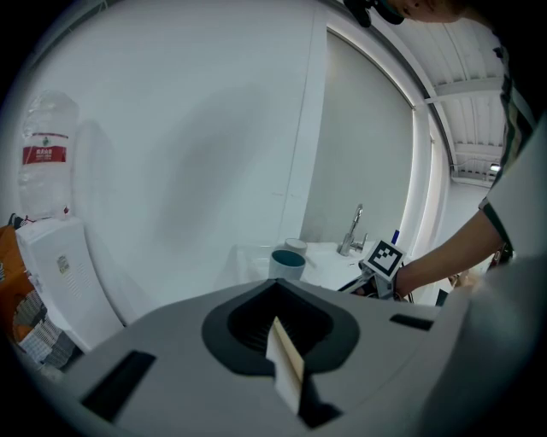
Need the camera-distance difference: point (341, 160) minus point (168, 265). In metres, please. I'd say 0.258 metres.
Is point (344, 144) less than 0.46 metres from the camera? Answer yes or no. No
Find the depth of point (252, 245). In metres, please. It's about 0.494 metres away.
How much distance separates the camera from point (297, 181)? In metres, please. It's roughly 0.485 metres from the lens.
